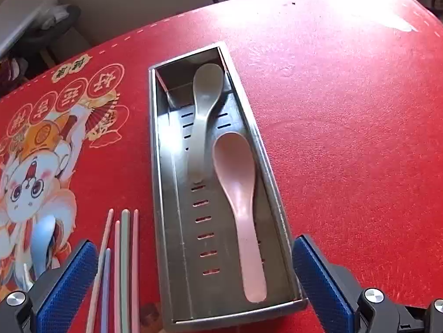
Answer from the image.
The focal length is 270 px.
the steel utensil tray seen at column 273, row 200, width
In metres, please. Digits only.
0.095
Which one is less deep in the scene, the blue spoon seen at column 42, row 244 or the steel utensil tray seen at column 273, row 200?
steel utensil tray
